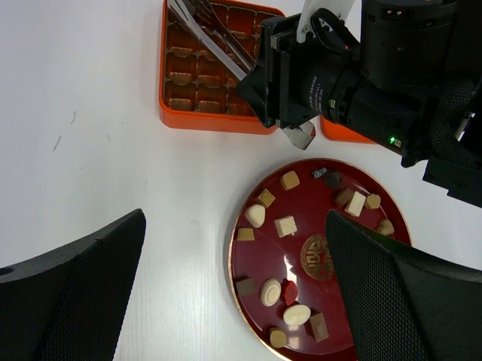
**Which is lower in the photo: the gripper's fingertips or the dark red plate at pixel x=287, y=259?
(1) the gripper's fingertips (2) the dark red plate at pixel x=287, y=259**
(2) the dark red plate at pixel x=287, y=259

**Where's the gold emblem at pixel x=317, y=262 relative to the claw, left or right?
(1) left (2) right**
(2) right

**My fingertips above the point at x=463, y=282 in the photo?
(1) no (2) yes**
(2) yes

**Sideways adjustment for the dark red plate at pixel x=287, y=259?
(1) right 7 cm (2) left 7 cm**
(1) right 7 cm

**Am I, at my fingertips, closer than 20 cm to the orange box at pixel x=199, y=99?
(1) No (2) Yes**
(1) No

